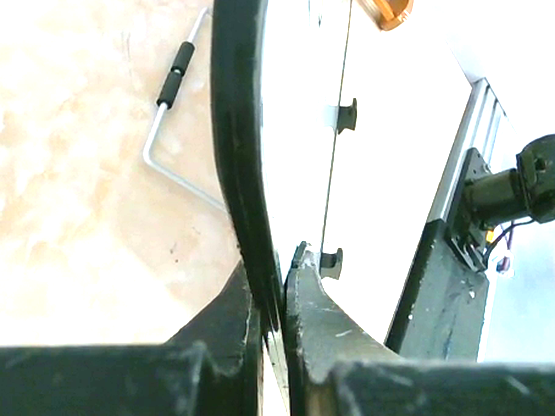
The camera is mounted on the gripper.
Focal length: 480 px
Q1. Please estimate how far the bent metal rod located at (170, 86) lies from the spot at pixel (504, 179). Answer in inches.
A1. 16.7

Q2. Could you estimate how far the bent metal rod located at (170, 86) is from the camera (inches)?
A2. 12.5

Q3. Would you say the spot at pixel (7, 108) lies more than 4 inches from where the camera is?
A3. Yes.

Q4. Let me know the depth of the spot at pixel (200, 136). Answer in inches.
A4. 13.0

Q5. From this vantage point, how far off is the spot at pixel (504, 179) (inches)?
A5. 22.2

